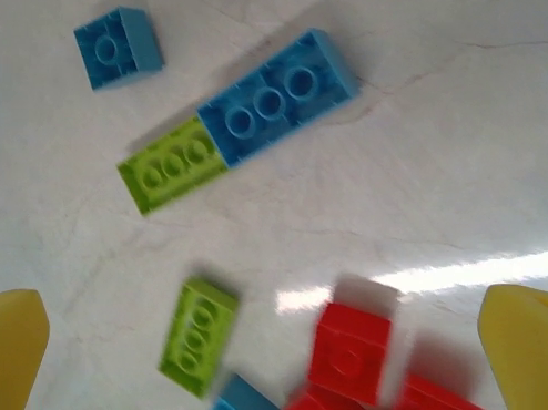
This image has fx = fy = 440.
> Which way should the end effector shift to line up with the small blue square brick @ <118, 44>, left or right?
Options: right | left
left
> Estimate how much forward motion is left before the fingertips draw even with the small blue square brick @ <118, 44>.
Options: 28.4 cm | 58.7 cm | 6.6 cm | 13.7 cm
13.7 cm
